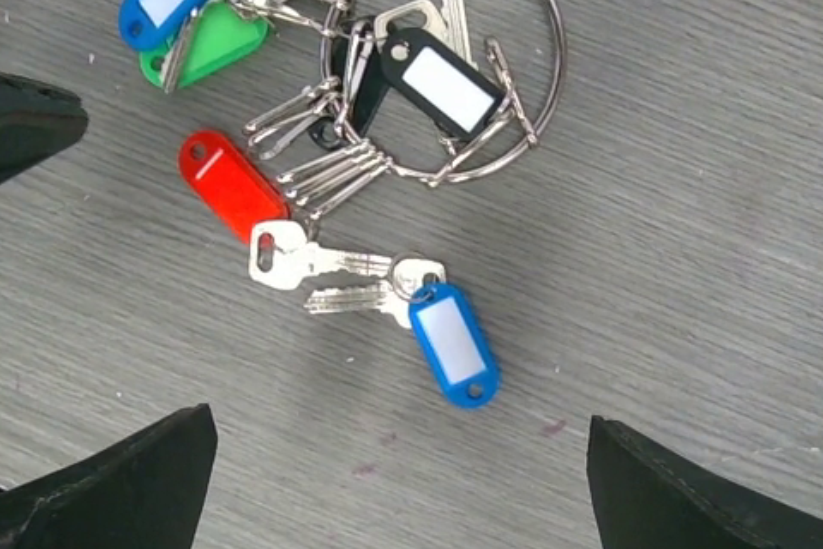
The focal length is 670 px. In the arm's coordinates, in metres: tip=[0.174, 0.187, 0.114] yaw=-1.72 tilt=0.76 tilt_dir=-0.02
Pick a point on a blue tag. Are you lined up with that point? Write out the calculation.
Blue tag: at (462, 361)
Where the gripper would land, going straight down: (432, 369)
Gap right in the image ≈ 0.011 m
Gap up in the image ≈ 0.004 m
Image right, in the arm's axes = (cos(yaw), sin(yaw)) = (cos(-1.72), sin(-1.72)) = (-0.149, -0.989)
Image up, in the arm's axes = (-sin(yaw), cos(yaw)) = (0.989, -0.149)
Move = gap right × image right + gap up × image up = 0.011 × (-0.149, -0.989) + 0.004 × (0.989, -0.149) = (0.002, -0.011) m
Target = tip + move = (0.174, 0.187) + (0.002, -0.011) = (0.176, 0.176) m
Distance to move = √(0.002² + (-0.011)²) = 0.011 m
Lined up (within 0.02 m)? 0.011 < 0.02, so yes
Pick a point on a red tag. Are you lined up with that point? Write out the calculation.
Red tag: at (213, 165)
Where the gripper would land, going straight down: (432, 369)
Gap right in the image ≈ -0.079 m
Gap up in the image ≈ 0.073 m
Image right, in the arm's axes = (cos(yaw), sin(yaw)) = (cos(-1.72), sin(-1.72)) = (-0.149, -0.989)
Image up, in the arm's axes = (-sin(yaw), cos(yaw)) = (0.989, -0.149)
Move = gap right × image right + gap up × image up = -0.079 × (-0.149, -0.989) + 0.073 × (0.989, -0.149) = (0.084, 0.067) m
Target = tip + move = (0.174, 0.187) + (0.084, 0.067) = (0.258, 0.254) m
Distance to move = √(0.084² + 0.067²) = 0.107 m
Lined up (within 0.02 m)? 0.107 ≥ 0.02, so no
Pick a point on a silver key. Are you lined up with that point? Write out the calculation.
Silver key: at (287, 258)
Where the gripper would land, going straight down: (432, 369)
Gap right in the image ≈ -0.054 m
Gap up in the image ≈ 0.040 m
Image right, in the arm's axes = (cos(yaw), sin(yaw)) = (cos(-1.72), sin(-1.72)) = (-0.149, -0.989)
Image up, in the arm's axes = (-sin(yaw), cos(yaw)) = (0.989, -0.149)
Move = gap right × image right + gap up × image up = -0.054 × (-0.149, -0.989) + 0.040 × (0.989, -0.149) = (0.048, 0.047) m
Target = tip + move = (0.174, 0.187) + (0.048, 0.047) = (0.222, 0.234) m
Distance to move = √(0.048² + 0.047²) = 0.067 m
Lined up (within 0.02 m)? 0.067 ≥ 0.02, so no
